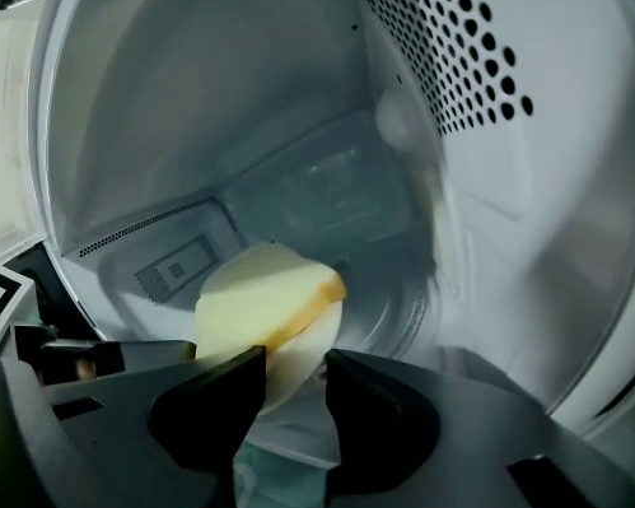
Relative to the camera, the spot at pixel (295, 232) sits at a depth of 31.9 cm.
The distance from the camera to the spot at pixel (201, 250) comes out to 28.7 cm.
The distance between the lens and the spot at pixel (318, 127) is 23.0 cm.
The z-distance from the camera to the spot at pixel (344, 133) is 23.0 cm.
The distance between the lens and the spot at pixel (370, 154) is 23.6 cm.
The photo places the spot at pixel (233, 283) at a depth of 14.0 cm.
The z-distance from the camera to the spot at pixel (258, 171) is 28.2 cm.
